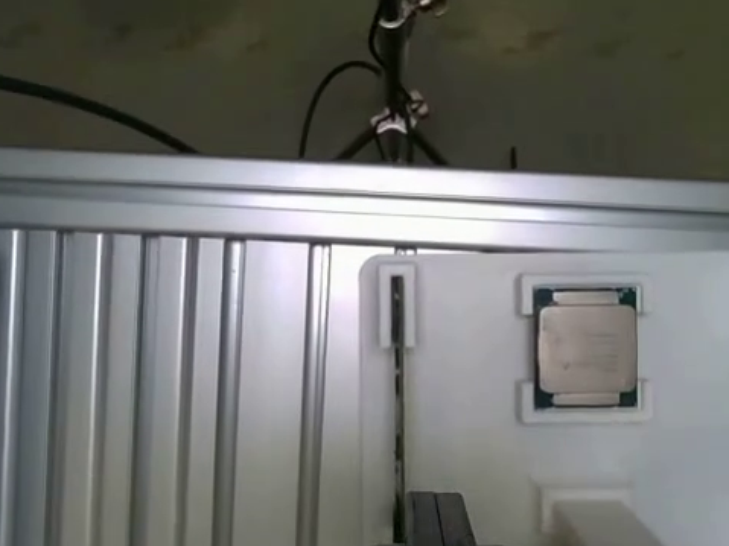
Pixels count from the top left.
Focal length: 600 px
Looking at this photo, would you say the processor chip at [588, 350] is nearer to the camera than the spot at pixel [69, 58]?
[a] No [b] Yes
[b] Yes
Looking at this photo, would you say the spot at pixel [696, 6] is nearer to the camera than the spot at pixel [522, 215]?
[a] No [b] Yes
[a] No
Could you estimate how far the white holder at [471, 356] is from the camera?
[a] 0.127m [b] 0.268m
[b] 0.268m
Give the depth of the spot at pixel [375, 189] relative to the camera.
[a] 0.281m [b] 0.965m [c] 0.521m
[a] 0.281m
From the viewpoint of this shot, is the spot at pixel [559, 301] under 0.1m away?
[a] No [b] Yes
[a] No
